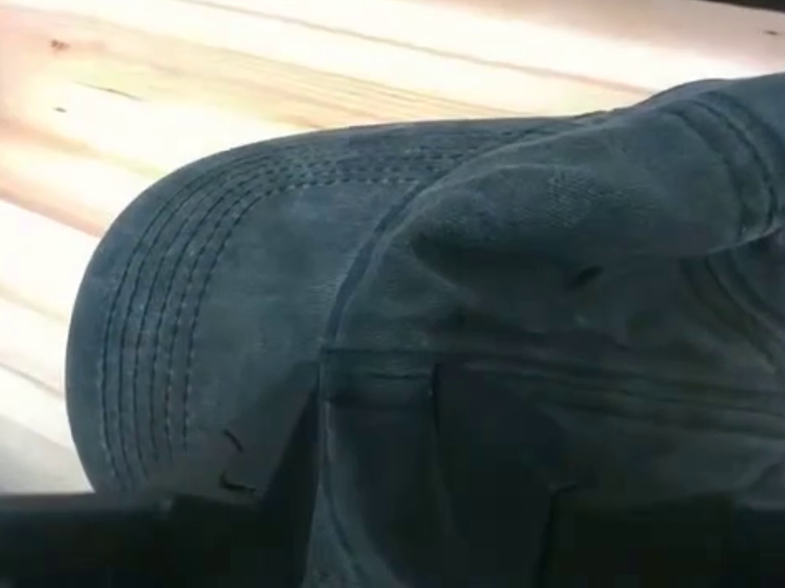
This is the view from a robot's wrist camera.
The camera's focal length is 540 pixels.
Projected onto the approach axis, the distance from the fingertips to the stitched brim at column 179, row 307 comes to 3.5 cm.
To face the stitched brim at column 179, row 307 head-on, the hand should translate 5.1 cm to the left and 0.3 cm up.
